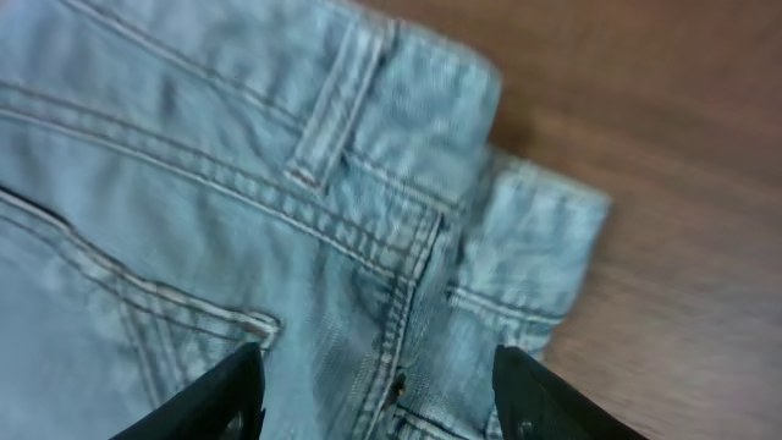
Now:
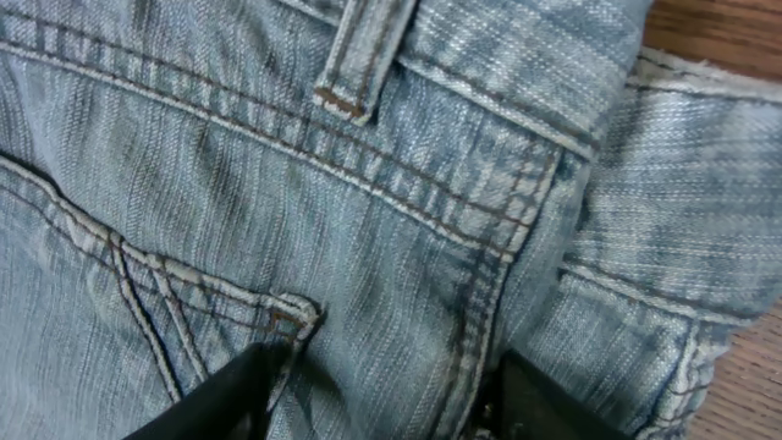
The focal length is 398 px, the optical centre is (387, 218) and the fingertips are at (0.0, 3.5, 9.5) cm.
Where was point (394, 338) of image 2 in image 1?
[335, 342]
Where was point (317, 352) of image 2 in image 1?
[276, 356]
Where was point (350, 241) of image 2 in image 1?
[305, 272]
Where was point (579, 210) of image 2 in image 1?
[456, 252]
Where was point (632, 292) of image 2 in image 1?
[488, 304]
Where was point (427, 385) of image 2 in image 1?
[357, 374]
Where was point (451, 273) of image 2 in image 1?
[376, 295]
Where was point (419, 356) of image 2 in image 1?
[353, 353]
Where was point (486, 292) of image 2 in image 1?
[400, 309]
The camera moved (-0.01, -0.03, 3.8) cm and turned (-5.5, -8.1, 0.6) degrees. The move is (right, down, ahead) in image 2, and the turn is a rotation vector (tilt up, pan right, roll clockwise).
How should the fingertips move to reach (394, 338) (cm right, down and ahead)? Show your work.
Same point in image 1: (335, 342)
Lens distortion: small
Without the rotation = (335, 342) rotated by (5.5, 8.1, -0.6) degrees = (393, 301)
Parallax in y = 301 - 338 = -37 px
Pixels from centre = 301 - 218 = 83 px
Depth = (focal length × move down - pixels from centre × move ahead) / parallax = (398 × (-0.03) - 83 × 3.8) / (-37) = (-11.94 - 315.4) / (-37) = -327.34 / (-37) = 8.8 cm
Right of the camera = (x - centre x) × depth / focal length = (394 - 387) × 8.8 / 398 = 0.2 cm
Down from the camera = (y - centre y) × depth / focal length = (338 - 218) × 8.8 / 398 = 2.7 cm
Offset = (right, down, depth) - fingertips = (0.2, 2.7, 8.8) - (0.0, 3.5, 9.5) = (0.2, -0.8, -0.7) cm
Between the fingers? maybe
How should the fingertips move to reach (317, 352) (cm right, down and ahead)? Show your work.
Same point in image 1: (276, 356)
Lens distortion: small
Without the rotation = (276, 356) rotated by (5.5, 8.1, -0.6) degrees = (338, 312)
Parallax in y = 312 - 352 = -40 px
Pixels from centre = 312 - 218 = 94 px
Depth = (focal length × move down - pixels from centre × move ahead) / parallax = (398 × (-0.03) - 94 × 3.8) / (-40) = (-11.94 - 357.2) / (-40) = -369.14 / (-40) = 9.2 cm
Right of the camera = (x - centre x) × depth / focal length = (317 - 387) × 9.2 / 398 = -1.6 cm
Down from the camera = (y - centre y) × depth / focal length = (352 - 218) × 9.2 / 398 = 3.1 cm
Offset = (right, down, depth) - fingertips = (-1.6, 3.1, 9.2) - (0.0, 3.5, 9.5) = (-1.6, -0.4, -0.3) cm
Between the fingers? yes
